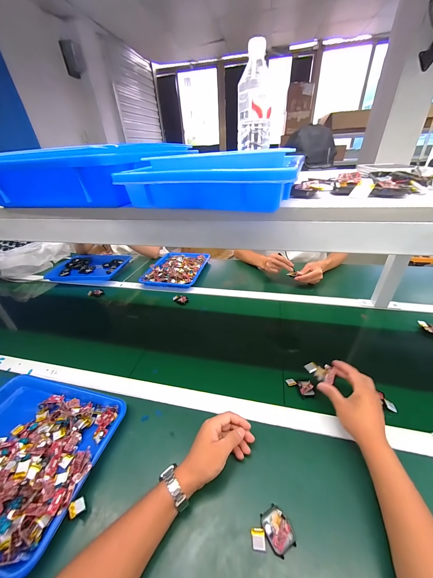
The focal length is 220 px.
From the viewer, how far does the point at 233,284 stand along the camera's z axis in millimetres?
965

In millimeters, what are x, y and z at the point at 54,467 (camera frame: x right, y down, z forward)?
(-288, 317, 384)

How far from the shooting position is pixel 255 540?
1.007 ft

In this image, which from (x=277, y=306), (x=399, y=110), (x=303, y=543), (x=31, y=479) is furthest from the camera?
(x=399, y=110)

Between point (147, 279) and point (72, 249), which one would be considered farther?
point (72, 249)

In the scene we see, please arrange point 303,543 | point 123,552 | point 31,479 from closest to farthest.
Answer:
point 123,552 < point 303,543 < point 31,479

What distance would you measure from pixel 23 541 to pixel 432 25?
287.5cm

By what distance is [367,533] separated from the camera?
12.10 inches

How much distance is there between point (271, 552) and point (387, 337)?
0.611 m

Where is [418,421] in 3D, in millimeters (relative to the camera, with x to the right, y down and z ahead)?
(484, 317, 517)

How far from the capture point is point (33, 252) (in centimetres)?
106.6

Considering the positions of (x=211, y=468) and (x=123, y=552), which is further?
(x=211, y=468)

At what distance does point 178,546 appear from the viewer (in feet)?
1.013

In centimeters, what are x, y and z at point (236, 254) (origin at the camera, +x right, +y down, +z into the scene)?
(9.6, -16.7, 105.2)

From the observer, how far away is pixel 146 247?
3.491ft

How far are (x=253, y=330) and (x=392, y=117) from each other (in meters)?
2.304

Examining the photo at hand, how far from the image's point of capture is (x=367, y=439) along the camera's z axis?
34.8cm

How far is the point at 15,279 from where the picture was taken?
102.0cm

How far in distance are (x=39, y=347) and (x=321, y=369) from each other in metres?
1.560

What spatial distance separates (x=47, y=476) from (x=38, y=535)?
70 mm

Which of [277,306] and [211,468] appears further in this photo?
[277,306]

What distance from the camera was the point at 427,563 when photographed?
0.252m

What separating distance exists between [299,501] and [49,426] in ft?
1.590
